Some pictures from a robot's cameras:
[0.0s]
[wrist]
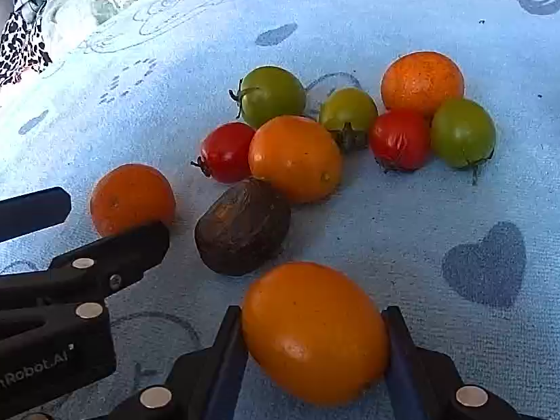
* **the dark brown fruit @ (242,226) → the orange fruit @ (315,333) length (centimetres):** 5.9
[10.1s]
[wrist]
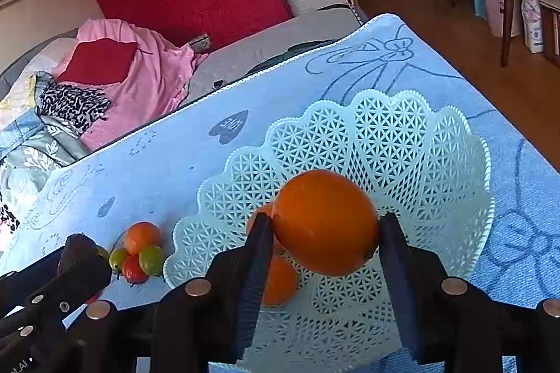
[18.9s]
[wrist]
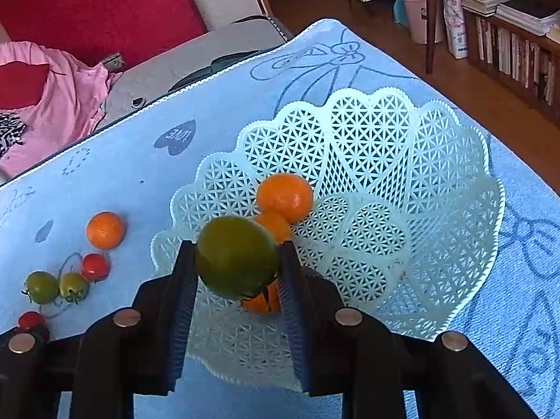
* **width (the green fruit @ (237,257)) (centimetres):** 2.7
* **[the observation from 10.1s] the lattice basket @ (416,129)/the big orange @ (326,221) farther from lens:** lattice basket
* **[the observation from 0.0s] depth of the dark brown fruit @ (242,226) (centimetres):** 14.6
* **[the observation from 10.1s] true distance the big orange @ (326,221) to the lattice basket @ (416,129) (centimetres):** 14.3
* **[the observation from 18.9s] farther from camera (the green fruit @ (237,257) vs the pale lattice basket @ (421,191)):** pale lattice basket
